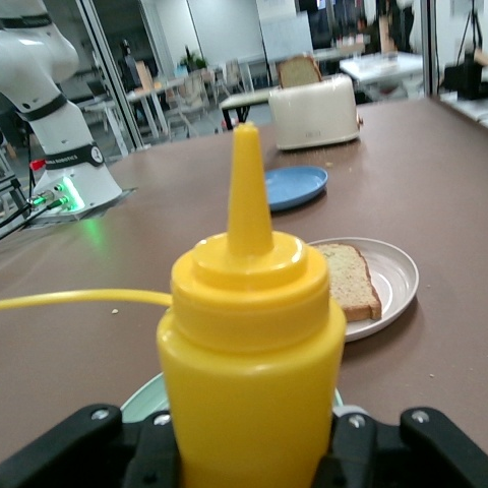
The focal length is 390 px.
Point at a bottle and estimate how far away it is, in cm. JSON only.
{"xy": [250, 334], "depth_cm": 8.1}
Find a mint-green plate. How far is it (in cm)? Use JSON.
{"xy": [150, 399], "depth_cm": 35.0}
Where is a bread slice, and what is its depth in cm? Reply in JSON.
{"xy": [352, 289], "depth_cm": 43.5}
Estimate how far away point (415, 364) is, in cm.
35.4
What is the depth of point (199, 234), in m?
0.704
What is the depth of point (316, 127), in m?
1.039
